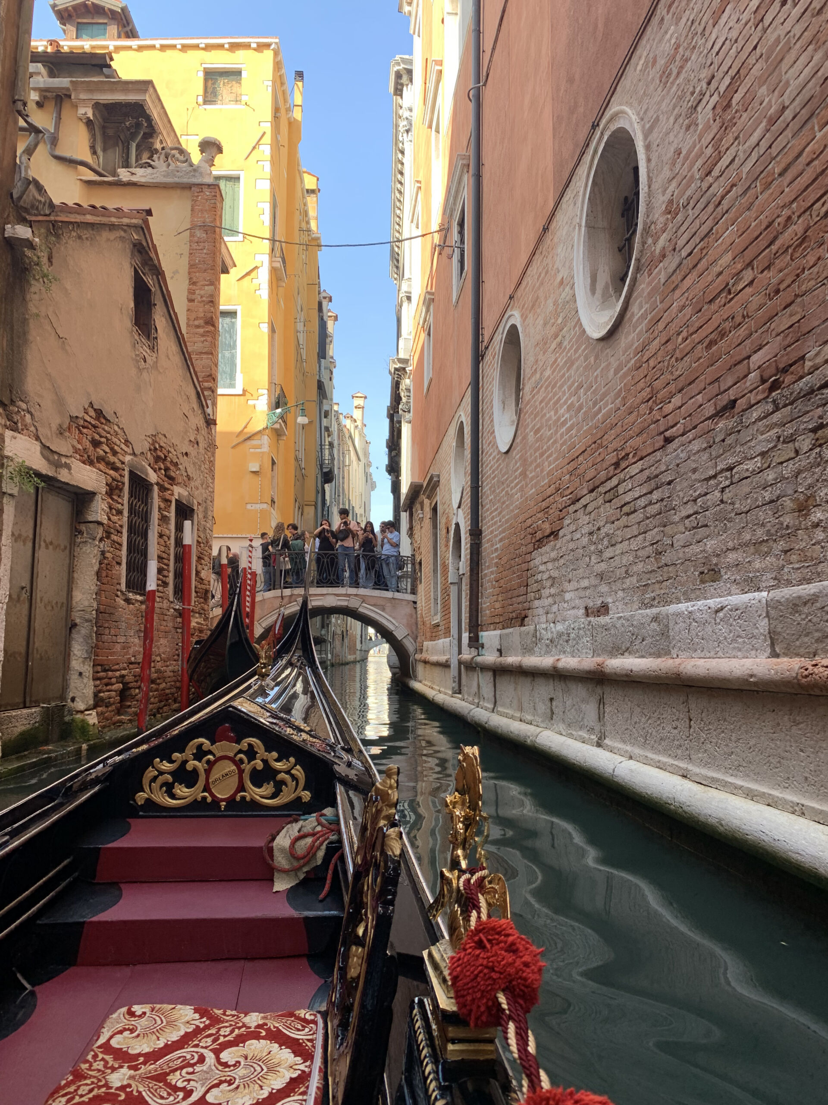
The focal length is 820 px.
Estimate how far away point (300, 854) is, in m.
1.671
